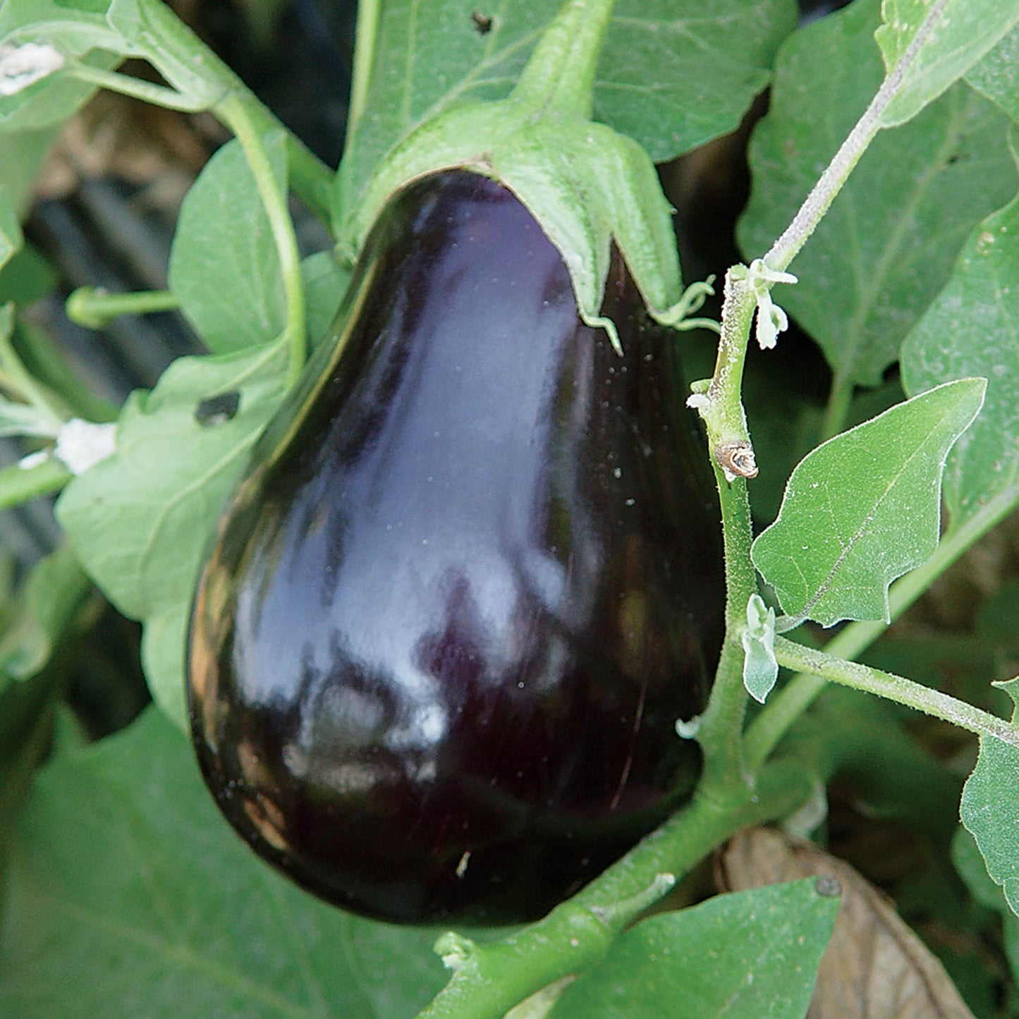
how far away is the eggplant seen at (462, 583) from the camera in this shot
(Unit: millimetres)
~400 mm

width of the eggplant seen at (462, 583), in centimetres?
~10.5 cm

